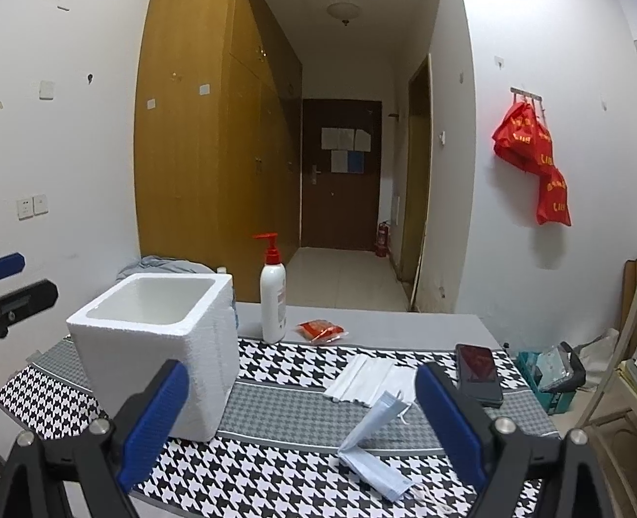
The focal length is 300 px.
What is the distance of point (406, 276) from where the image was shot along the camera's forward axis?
2976 millimetres

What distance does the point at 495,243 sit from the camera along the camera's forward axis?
1301 millimetres

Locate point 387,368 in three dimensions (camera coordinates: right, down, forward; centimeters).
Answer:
(11.4, 17.7, 45.8)

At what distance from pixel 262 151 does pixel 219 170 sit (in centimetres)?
80.1

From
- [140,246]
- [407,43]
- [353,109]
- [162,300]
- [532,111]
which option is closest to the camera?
[162,300]

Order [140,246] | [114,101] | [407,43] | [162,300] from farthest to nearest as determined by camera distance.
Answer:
[407,43]
[140,246]
[114,101]
[162,300]

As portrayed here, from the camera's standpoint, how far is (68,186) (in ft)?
3.32

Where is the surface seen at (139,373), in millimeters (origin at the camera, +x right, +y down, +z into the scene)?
(-191, 120, 264)

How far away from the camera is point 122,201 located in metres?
1.43

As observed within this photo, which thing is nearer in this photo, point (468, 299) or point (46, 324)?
point (46, 324)

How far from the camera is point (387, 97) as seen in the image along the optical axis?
137.10 inches

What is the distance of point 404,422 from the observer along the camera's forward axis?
348 mm

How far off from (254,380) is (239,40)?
1884 millimetres

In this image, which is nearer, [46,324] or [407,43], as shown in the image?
[46,324]

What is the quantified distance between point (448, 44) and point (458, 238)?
1195mm

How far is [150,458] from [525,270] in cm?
169.0

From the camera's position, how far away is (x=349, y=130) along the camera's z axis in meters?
3.68

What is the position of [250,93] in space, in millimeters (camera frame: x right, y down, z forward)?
(-437, -1120, 1769)

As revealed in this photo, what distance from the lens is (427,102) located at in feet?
7.18

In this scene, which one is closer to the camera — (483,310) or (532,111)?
(532,111)

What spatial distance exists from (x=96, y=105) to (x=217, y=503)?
1.71m

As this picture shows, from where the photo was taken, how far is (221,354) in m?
0.36

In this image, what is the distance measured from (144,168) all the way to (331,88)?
9.612 ft
